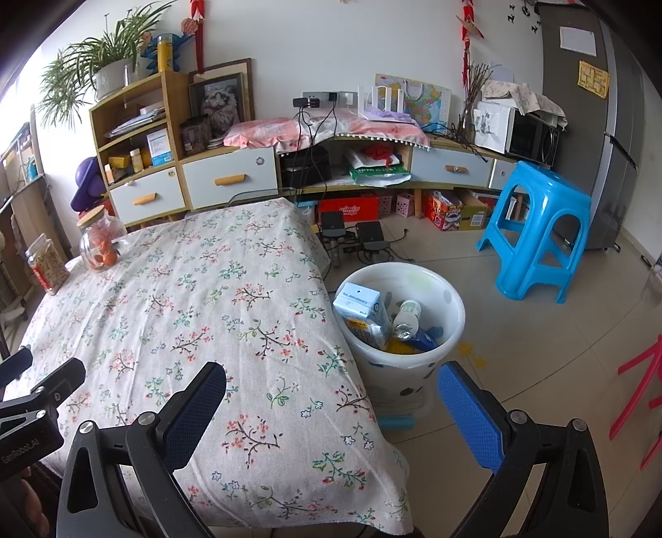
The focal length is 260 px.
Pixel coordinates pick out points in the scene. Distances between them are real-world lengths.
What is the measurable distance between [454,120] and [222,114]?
1167 millimetres

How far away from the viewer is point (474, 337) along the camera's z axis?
2.161 feet

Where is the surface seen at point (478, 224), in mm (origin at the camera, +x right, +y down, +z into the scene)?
(738, -340, 1104)

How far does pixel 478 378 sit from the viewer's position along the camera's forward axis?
1.839 feet

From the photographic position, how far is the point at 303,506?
0.559 feet

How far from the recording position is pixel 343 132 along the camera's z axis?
0.83 meters

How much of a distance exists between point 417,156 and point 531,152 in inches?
28.22

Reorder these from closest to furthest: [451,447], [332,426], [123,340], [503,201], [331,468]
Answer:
[331,468], [332,426], [123,340], [451,447], [503,201]

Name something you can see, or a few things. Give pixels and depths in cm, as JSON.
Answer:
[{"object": "blue stool", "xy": [537, 231], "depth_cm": 62.3}, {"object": "pale blue carton", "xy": [361, 303], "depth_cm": 28.6}, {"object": "white trash bin", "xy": [451, 306], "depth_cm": 35.2}, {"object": "plastic bottle", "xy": [405, 316], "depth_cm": 35.2}]

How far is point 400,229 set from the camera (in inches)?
43.64

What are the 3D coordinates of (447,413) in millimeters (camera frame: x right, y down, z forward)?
(266, 283, 503)

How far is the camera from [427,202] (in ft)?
3.72

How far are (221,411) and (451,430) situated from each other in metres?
0.50

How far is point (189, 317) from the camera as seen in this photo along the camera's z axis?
31.3 cm

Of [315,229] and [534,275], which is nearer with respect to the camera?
[534,275]

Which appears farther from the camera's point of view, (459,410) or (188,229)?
(188,229)

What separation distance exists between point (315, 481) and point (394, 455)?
7.8 centimetres

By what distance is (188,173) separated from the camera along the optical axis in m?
0.79
